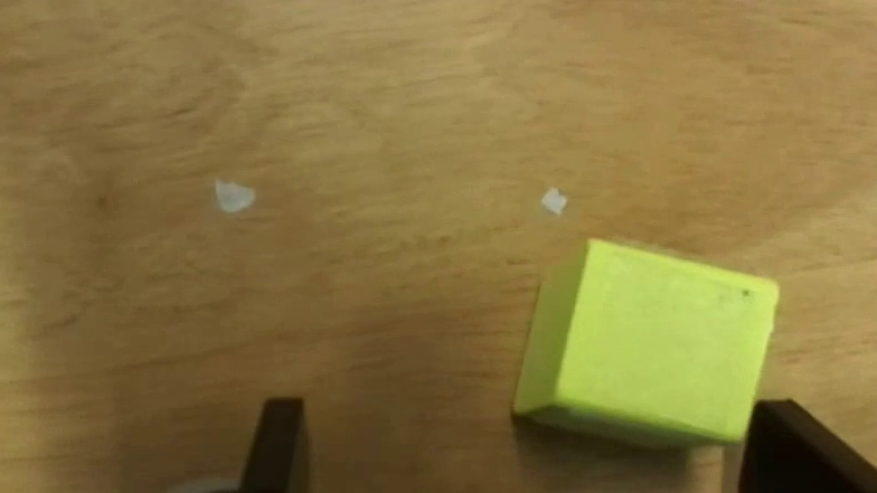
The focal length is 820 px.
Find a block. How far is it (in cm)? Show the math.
Location: (661, 347)
Opposite edges: (532, 322), (760, 376)
Span in pixels = sqrt((760 - 532)**2 + (376 - 322)**2) = 234 px
Real span ~ 4.3 cm
Depth = focal length * real span / span in pixels = 820 * 4.3 / 234 = 15.1 cm
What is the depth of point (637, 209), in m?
0.173
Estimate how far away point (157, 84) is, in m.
0.166
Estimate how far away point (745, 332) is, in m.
0.149
